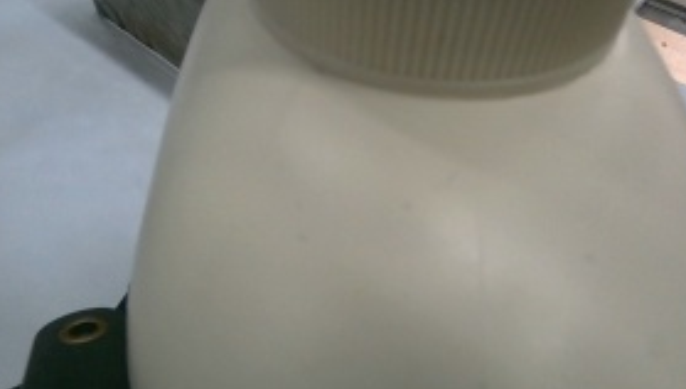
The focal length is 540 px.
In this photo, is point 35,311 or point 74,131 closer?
point 35,311

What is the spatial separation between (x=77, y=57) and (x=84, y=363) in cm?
28.5

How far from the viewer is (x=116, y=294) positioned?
228 millimetres

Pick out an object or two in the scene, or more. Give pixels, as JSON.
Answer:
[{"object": "bottle", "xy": [453, 272]}]

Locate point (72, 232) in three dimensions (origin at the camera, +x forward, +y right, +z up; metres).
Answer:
(0.245, -0.125, -0.018)

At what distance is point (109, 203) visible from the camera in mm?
255

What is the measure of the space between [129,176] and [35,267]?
0.060 meters

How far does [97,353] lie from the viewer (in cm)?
7.7

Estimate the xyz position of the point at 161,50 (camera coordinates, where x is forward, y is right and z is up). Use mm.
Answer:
(309, -106, 84)

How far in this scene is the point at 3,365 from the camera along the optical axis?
209mm

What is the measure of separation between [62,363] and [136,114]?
0.235 m

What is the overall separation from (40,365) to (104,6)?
30.1 cm

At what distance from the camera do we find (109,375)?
0.073 metres

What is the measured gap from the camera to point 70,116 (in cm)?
28.5

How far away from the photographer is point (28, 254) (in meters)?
0.237

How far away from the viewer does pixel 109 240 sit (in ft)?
0.798
